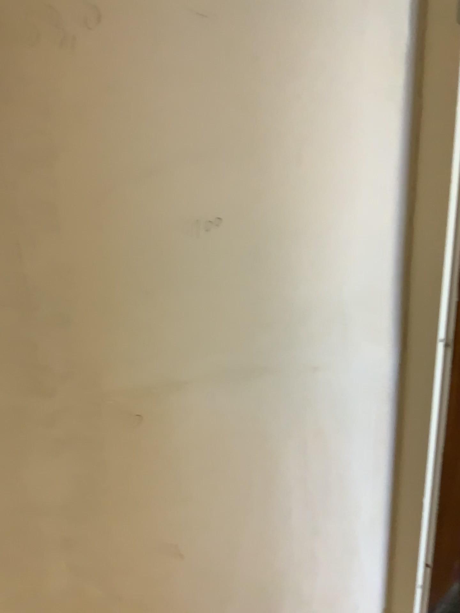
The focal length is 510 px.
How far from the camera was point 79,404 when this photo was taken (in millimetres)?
626

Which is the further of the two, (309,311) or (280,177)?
(309,311)

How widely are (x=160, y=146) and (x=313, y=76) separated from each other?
7.9 inches

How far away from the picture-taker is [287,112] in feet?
1.98

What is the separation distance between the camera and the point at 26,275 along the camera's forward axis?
0.57 metres

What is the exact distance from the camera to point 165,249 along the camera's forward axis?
603 millimetres

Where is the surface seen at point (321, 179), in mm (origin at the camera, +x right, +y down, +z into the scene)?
(115, -151, 638)

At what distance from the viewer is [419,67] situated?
2.07 ft

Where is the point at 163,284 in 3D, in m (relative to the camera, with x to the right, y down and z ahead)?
(-0.08, -0.02, 0.62)

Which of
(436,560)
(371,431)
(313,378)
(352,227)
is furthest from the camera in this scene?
(436,560)

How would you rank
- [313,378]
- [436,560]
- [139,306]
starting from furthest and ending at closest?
[436,560], [313,378], [139,306]

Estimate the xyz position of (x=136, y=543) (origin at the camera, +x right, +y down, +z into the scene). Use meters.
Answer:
(-0.13, 0.34, 0.70)

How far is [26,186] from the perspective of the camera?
543 mm

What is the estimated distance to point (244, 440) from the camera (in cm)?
71

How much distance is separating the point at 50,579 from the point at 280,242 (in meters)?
0.54

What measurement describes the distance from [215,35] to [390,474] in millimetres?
666

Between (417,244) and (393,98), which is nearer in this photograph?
(393,98)

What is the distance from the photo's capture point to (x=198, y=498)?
713mm

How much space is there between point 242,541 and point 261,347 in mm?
305

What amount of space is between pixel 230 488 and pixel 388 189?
0.47 m

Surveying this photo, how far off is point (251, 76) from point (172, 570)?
669mm

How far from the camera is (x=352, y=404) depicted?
2.43 feet

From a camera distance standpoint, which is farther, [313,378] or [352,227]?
[313,378]
